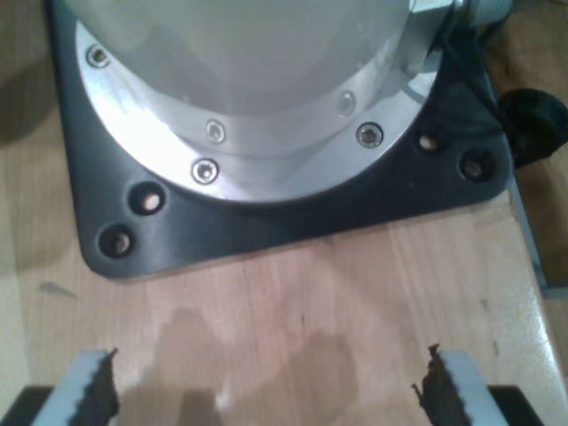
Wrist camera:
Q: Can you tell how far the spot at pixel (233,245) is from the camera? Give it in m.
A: 0.180 m
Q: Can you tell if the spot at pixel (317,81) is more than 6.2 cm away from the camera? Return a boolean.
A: True
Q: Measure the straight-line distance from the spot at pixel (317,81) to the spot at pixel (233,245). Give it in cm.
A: 6.6 cm
